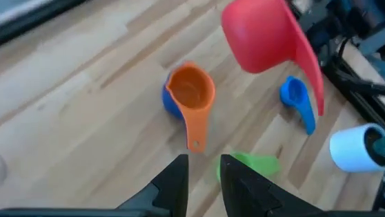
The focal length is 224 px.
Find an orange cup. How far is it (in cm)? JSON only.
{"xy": [189, 90], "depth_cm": 40.5}
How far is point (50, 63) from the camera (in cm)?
35.0
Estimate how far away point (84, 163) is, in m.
0.332
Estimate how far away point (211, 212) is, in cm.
38.1
